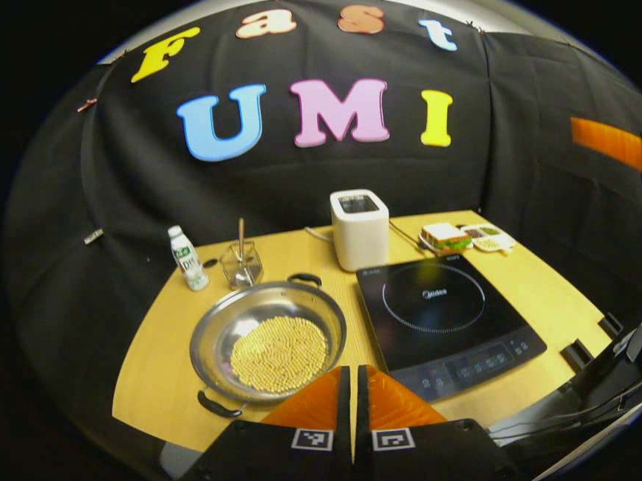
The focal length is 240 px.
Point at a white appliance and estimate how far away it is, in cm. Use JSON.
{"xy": [354, 223], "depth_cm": 51.8}
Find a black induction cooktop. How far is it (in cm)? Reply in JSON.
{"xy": [453, 336], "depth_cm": 32.8}
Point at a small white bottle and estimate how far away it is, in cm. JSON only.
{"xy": [184, 251], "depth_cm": 51.2}
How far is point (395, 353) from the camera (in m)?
0.32
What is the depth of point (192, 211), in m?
0.77
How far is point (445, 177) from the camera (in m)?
0.95
